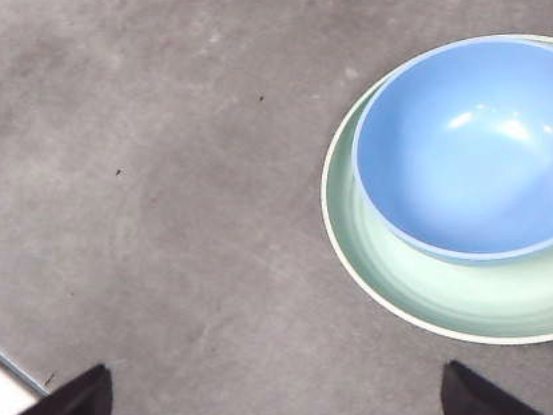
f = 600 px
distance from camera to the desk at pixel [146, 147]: 0.461 meters
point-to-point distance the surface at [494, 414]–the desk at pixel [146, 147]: 0.397 meters
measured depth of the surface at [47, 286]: 0.427 meters
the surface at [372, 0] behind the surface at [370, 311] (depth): 0.111 meters
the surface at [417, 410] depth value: 0.322 meters
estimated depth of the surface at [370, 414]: 0.327 meters
